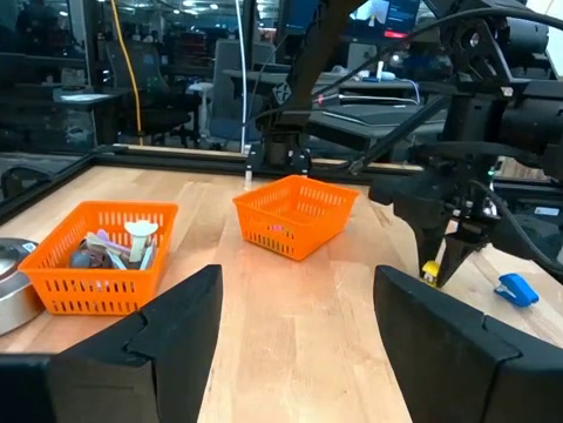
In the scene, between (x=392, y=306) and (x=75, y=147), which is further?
(x=75, y=147)

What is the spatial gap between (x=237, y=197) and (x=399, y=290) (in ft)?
1.367

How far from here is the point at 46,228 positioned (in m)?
0.488

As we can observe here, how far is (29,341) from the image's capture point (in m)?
0.305

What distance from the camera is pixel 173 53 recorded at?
3.076 m

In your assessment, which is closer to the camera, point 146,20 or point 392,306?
point 392,306

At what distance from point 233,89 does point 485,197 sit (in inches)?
83.38

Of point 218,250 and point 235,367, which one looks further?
point 218,250

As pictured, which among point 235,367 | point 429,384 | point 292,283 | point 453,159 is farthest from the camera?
point 292,283

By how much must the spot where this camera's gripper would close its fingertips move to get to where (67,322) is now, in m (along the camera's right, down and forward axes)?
(-0.199, 0.080, 0.222)

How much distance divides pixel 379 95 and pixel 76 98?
4.829 ft

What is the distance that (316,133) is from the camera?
1116mm

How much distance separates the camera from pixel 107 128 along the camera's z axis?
222.3 centimetres

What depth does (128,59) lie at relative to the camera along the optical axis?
2680mm

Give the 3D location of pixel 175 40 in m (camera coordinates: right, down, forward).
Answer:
(-0.871, -1.397, 3.067)

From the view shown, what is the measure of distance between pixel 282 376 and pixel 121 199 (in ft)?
1.411

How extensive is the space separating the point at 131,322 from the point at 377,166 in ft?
2.726

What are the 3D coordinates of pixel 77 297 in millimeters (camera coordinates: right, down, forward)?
(-180, 76, 324)

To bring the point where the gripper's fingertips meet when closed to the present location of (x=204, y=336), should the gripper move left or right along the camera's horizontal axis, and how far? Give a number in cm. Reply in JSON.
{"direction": "left", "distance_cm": 2.2}

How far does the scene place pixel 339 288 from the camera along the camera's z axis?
426 millimetres

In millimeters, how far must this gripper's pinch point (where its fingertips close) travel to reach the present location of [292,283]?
323

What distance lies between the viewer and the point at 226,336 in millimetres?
337

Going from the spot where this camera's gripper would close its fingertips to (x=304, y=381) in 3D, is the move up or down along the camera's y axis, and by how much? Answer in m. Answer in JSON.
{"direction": "down", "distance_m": 0.114}

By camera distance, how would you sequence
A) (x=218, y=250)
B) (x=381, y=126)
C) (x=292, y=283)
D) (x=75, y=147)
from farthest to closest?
(x=75, y=147)
(x=381, y=126)
(x=218, y=250)
(x=292, y=283)

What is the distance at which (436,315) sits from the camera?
0.076 meters

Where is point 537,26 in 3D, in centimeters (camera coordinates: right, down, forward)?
(22.4, -16.2, 34.4)

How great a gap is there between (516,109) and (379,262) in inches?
9.01
